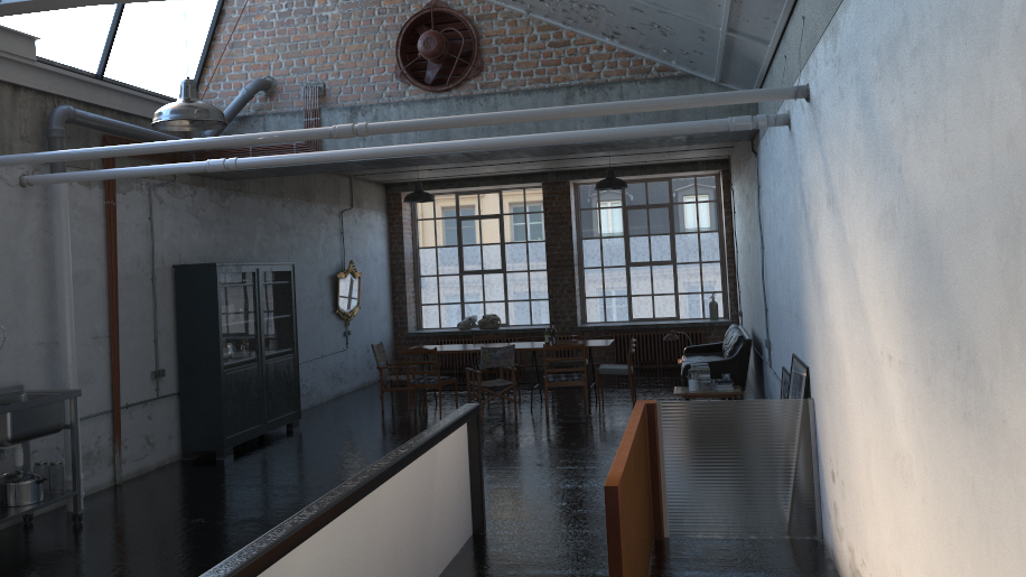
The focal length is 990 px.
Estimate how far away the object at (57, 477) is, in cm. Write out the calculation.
Edges: (56, 460), (56, 494)
Physical span ≈ 30.0 cm
Span in pixels = 494 − 460 = 34 px
Distance from the camera = focal length × physical span / span in pixels = 990 × 30.0 / 34 = 873.5 cm
